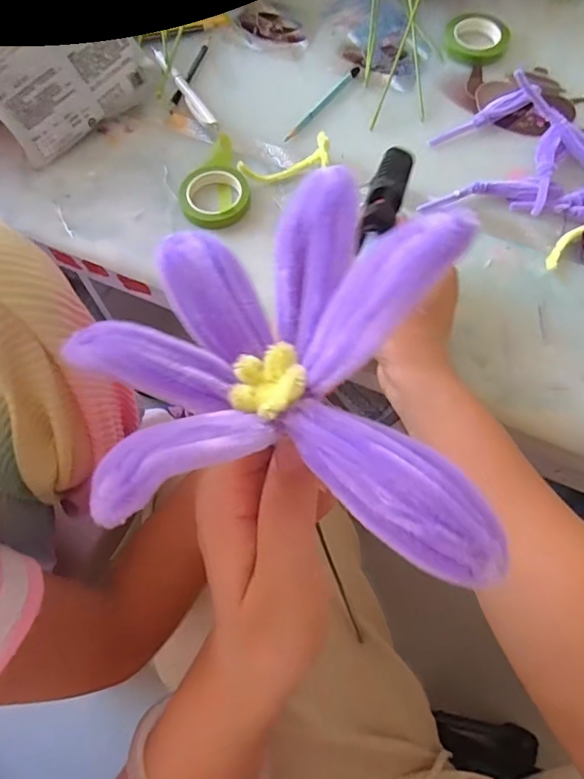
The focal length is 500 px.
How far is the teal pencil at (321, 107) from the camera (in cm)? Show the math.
Edges: (286, 141), (361, 66)
Physical size parallel to the image plane ≈ 10.6 cm
Apparent size = sqrt((361 - 286)^2 + (141 - 66)^2) = 106 px
Distance from the camera = focal length * physical size / apparent size = 500 * 10.6 / 106 = 50.0 cm
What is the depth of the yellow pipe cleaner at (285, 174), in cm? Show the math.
Edges: (242, 174), (329, 142)
Physical size parallel to the image plane ≈ 8.5 cm
Apparent size = sqrt((329 - 242)^2 + (174 - 142)^2) = 93 px
Distance from the camera = focal length * physical size / apparent size = 500 * 8.5 / 93 = 45.7 cm
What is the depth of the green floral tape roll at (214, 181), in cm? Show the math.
Edges: (232, 147), (181, 211)
Physical size parallel to the image plane ≈ 7.4 cm
Apparent size = sqrt((232 - 181)^2 + (211 - 147)^2) = 82 px
Distance from the camera = focal length * physical size / apparent size = 500 * 7.4 / 82 = 45.1 cm
